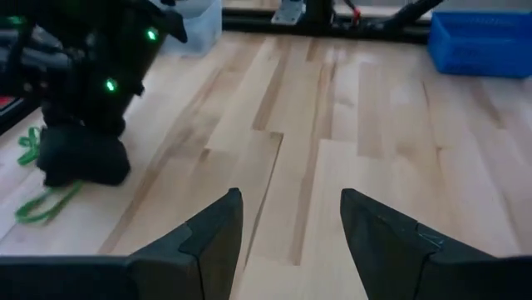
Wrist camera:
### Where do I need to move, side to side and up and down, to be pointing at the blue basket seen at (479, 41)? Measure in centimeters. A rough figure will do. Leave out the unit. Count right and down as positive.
+28, -7

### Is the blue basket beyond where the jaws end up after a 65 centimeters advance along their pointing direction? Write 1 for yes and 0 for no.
0

